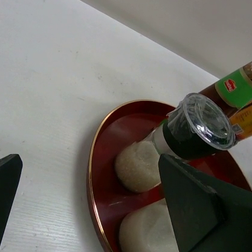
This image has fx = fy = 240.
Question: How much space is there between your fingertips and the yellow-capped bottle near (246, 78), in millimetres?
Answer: 202 mm.

